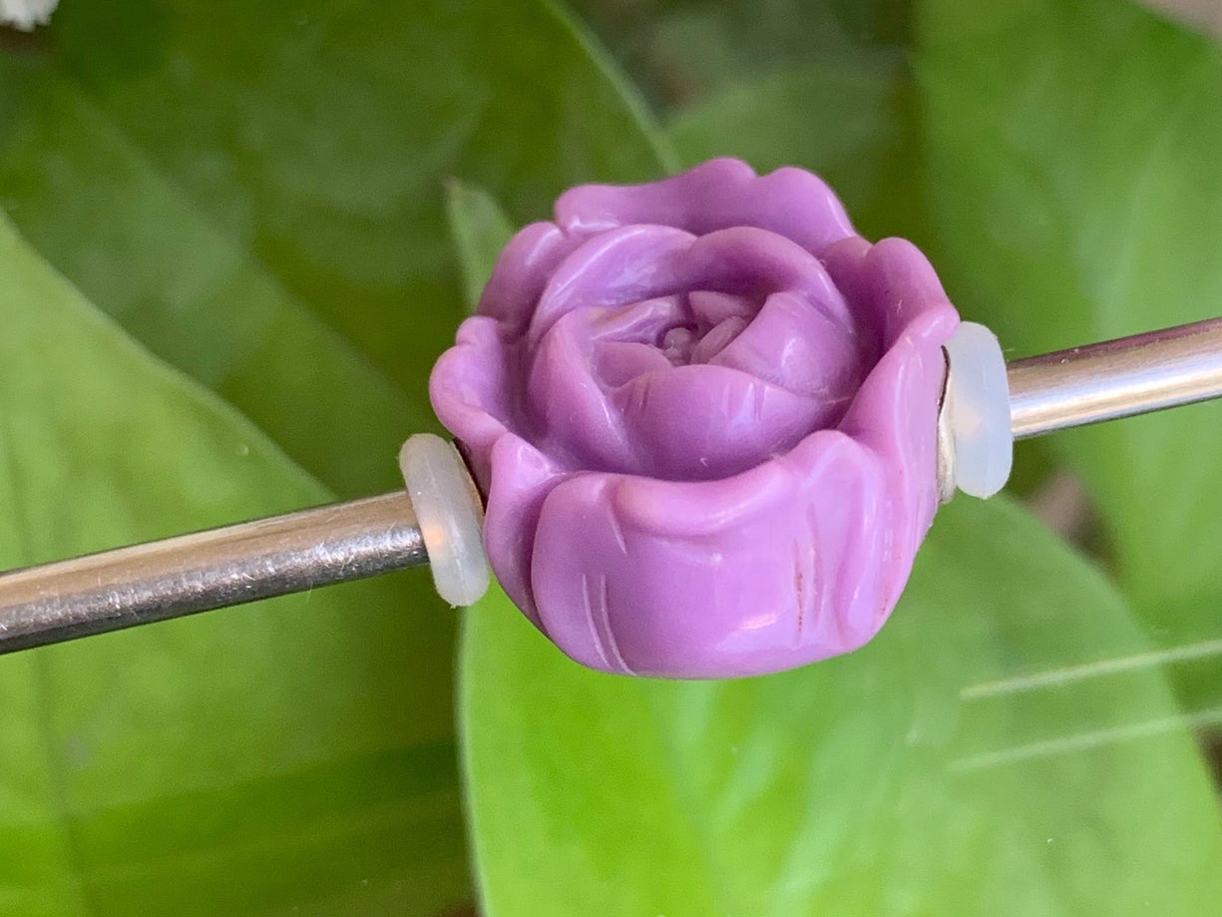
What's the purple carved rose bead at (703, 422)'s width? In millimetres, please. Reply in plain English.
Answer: Measured across, the purple carved rose bead at (703, 422) comes to 14 mm.
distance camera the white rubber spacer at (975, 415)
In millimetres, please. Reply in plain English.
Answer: In this image, the depth of the white rubber spacer at (975, 415) is roughly 56 mm.
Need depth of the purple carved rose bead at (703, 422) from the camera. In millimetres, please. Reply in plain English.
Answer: The purple carved rose bead at (703, 422) is at a depth of 52 mm.
